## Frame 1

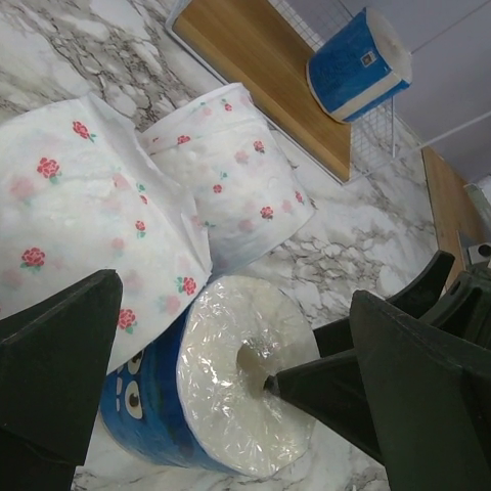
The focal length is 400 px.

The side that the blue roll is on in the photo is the right.
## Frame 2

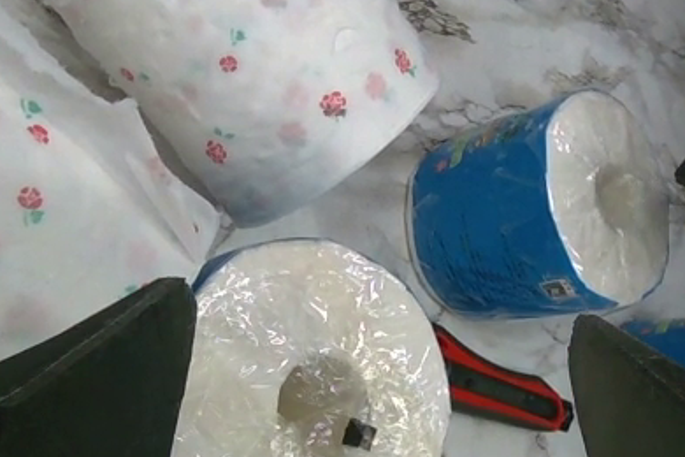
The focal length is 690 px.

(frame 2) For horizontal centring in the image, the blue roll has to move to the left.
